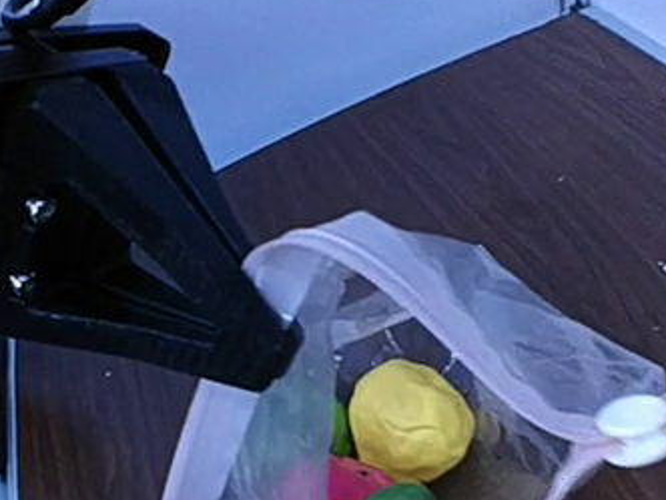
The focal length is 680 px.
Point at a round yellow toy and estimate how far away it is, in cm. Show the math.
Pixel: (410, 418)
Edges: (355, 391), (465, 453)
Size in pixels = sqrt((465 - 355)^2 + (453 - 391)^2) = 126 px
Actual size ≈ 7.2 cm
Depth = focal length * actual size / size in pixels = 680 * 7.2 / 126 = 38.9 cm
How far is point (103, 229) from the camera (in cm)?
15.9
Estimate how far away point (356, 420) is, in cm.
38.7
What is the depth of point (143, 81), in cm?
15.1
